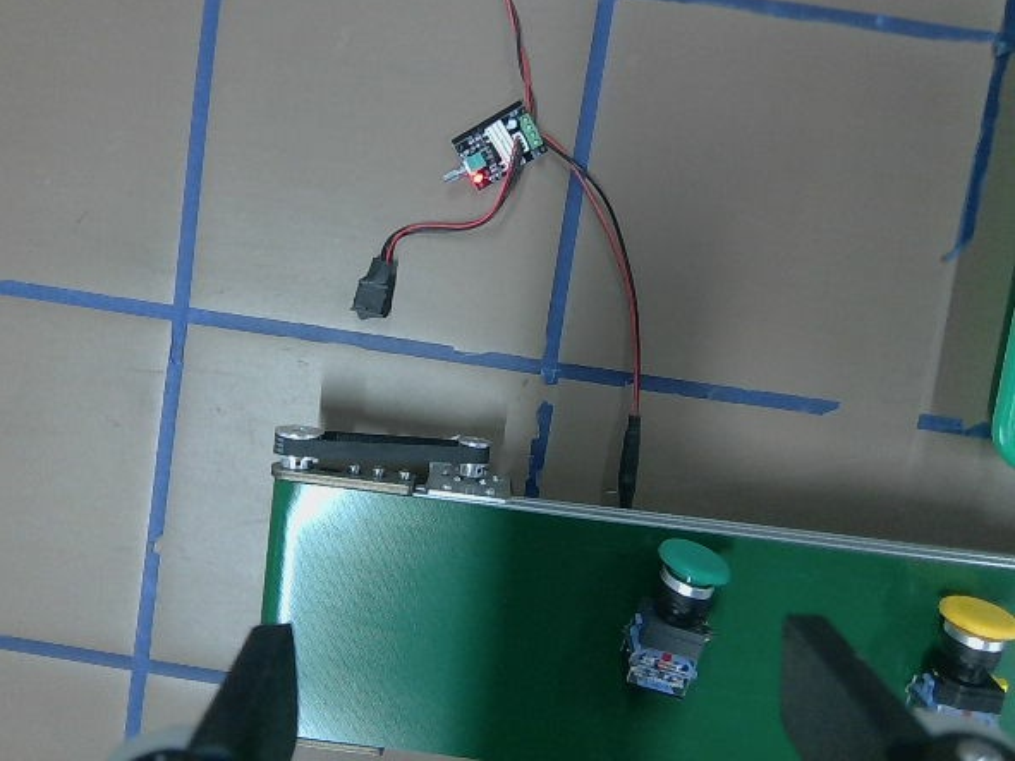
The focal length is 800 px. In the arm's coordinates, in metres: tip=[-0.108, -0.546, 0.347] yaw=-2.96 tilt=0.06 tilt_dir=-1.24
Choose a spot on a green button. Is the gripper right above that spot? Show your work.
Green button: pixel (696, 564)
Spot straight below the gripper: (499, 413)
Gap right in the picture: about 0.102 m
Gap up in the picture: about -0.071 m
Picture right, in the arm's axes = (cos(yaw), sin(yaw)) = (cos(-2.96), sin(-2.96)) = (-0.984, -0.181)
Picture up, in the arm's axes = (-sin(yaw), cos(yaw)) = (0.181, -0.984)
Move = gap right * picture right + gap up * picture up = 0.102 * (-0.984, -0.181) + (-0.071) * (0.181, -0.984) = (-0.113, 0.051) m
Goal = tip + move = (-0.108, -0.546) + (-0.113, 0.051) = (-0.221, -0.495) m
Distance to move = sqrt((-0.113)^2 + 0.051^2) = 0.124 m
Lined up (within 0.02 m)? 0.124 >= 0.02, so no
